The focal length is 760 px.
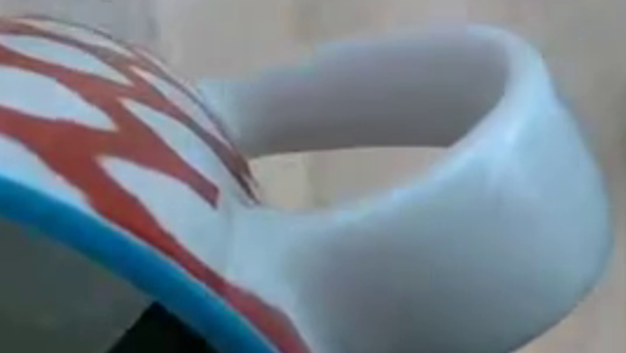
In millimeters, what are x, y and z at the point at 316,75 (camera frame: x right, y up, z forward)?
(0, 14, 106)

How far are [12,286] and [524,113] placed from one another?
0.082 meters

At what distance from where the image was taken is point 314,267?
0.236ft

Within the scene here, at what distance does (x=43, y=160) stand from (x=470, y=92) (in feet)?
0.178

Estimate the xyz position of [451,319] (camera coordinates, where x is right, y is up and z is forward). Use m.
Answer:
(0.012, -0.013, 0.072)

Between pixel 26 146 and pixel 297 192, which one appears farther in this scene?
pixel 297 192

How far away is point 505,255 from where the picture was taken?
0.243 ft

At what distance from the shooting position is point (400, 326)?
0.074 metres

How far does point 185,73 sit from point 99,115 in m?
0.167

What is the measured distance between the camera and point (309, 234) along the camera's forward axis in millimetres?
73

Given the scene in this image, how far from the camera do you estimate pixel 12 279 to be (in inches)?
4.59

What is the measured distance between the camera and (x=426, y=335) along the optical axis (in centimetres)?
7.4

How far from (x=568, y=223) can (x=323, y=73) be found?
40mm

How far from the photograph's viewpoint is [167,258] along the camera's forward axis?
0.058 metres

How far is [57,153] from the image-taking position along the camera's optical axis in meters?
0.064

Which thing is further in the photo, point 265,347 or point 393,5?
point 393,5
